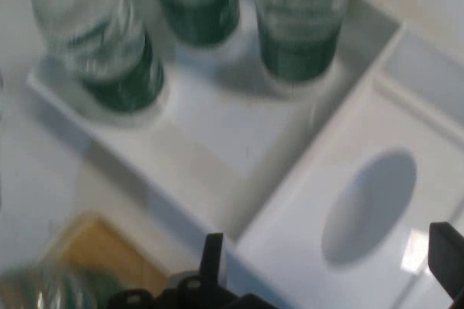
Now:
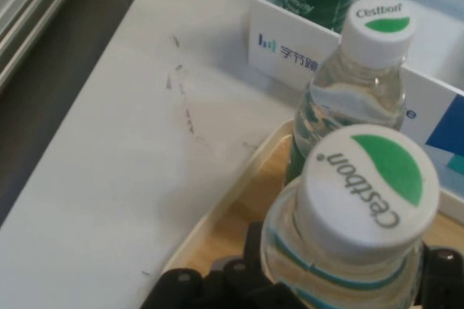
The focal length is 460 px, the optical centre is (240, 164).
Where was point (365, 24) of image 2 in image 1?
out of view
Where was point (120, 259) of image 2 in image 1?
out of view
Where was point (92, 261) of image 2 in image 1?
out of view
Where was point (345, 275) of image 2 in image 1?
out of view
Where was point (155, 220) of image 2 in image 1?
out of view
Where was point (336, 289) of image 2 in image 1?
out of view
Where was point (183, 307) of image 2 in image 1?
on the gripper
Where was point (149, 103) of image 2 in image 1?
out of view
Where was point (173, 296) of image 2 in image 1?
on the gripper
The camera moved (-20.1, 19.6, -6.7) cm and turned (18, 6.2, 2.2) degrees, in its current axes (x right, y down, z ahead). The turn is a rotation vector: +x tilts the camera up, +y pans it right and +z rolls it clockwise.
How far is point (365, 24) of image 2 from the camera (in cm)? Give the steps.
In image 1: out of view, so can't triangulate
Estimated depth ≈ 21.1 cm
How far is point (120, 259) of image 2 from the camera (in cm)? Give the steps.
In image 1: out of view, so can't triangulate
Estimated depth ≈ 35.0 cm
